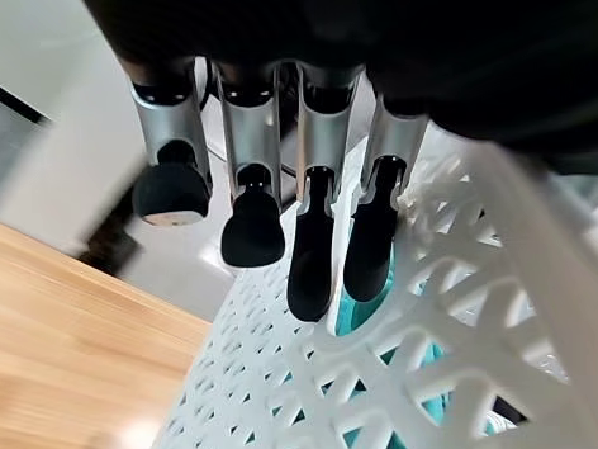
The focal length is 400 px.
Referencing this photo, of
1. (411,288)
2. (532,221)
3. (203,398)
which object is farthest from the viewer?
(203,398)

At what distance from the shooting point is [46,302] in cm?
35.3

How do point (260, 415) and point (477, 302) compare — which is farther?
point (260, 415)

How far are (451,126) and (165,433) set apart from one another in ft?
0.554

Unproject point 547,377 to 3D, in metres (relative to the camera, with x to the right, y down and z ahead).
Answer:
(0.033, 0.020, 0.050)

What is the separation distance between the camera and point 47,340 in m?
0.330

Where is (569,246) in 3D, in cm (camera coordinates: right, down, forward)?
(3.7, 0.3, 5.3)

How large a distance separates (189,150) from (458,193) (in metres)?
0.081

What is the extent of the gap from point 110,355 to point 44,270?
10.0 centimetres

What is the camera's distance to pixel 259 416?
10.1cm

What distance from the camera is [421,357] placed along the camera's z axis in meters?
0.071

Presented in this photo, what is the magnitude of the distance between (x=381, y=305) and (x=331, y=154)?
0.151ft

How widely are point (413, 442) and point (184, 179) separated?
9.8 cm

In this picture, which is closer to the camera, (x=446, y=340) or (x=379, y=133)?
(x=446, y=340)

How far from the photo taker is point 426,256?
7.8cm

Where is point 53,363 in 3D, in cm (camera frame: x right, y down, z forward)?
(-20.1, 11.4, 32.1)

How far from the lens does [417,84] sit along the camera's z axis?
4.9 cm

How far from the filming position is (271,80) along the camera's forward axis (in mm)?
116

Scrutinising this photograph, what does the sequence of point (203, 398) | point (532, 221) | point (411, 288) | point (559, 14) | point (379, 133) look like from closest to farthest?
1. point (559, 14)
2. point (532, 221)
3. point (411, 288)
4. point (379, 133)
5. point (203, 398)

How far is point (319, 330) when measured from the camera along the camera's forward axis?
10.8 cm

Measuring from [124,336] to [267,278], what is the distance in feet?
0.785

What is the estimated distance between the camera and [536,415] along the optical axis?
0.156 ft
